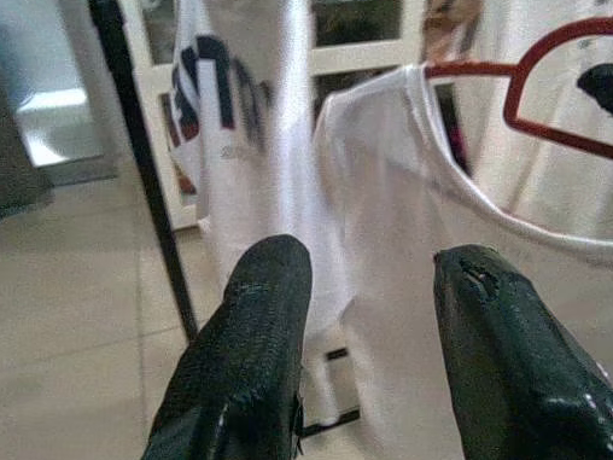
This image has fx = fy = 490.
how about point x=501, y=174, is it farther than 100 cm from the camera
no
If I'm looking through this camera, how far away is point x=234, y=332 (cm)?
6.8 cm
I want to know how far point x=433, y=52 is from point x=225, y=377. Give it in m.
0.800 m
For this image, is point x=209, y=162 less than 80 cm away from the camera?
yes
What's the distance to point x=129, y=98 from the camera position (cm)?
49.2 cm
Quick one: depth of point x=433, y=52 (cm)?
77.0 cm
